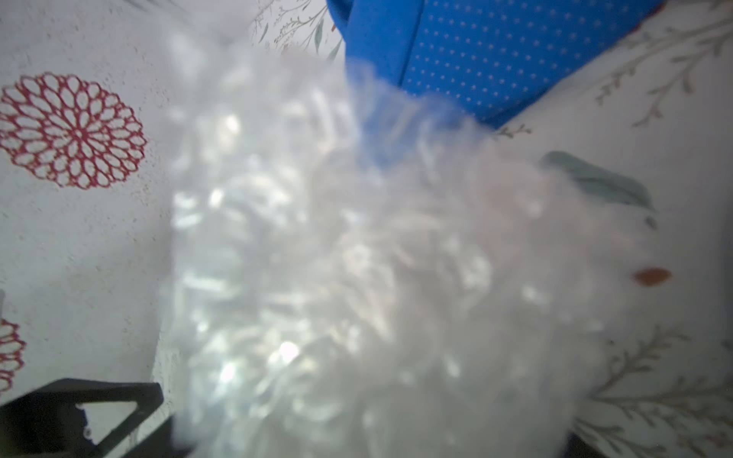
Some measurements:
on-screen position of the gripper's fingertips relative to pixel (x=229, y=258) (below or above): below
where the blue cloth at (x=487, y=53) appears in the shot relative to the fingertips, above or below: above
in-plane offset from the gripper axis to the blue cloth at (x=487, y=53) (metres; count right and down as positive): [0.05, -0.10]
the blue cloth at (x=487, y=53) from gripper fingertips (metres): 0.12
